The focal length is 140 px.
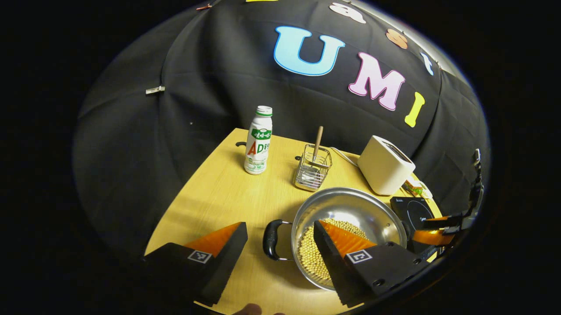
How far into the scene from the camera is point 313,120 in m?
0.667

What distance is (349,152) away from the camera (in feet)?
2.607

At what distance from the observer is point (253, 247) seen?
202mm

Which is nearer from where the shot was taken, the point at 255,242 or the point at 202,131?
the point at 255,242

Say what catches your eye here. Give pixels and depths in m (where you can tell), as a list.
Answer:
- square wire basket [312,168]
- white plastic bottle [258,142]: 0.319 m

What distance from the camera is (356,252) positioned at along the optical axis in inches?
2.79

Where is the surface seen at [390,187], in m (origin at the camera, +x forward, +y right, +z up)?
(0.383, 0.375, -0.106)

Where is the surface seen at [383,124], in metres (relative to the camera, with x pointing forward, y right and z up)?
(0.672, 0.604, 0.247)

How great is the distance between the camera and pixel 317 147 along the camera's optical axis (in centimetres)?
39.5

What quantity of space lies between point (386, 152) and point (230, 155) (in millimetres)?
525

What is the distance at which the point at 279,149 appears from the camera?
1.701 feet

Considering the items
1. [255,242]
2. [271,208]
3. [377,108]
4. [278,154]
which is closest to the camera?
[255,242]

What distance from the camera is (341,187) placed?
0.949 ft

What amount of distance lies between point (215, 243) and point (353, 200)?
0.996ft

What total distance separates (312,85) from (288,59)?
0.177m

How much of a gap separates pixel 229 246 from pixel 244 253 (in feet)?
0.462

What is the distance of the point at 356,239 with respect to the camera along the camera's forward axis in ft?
0.308

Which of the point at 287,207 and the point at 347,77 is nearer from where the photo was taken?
the point at 287,207
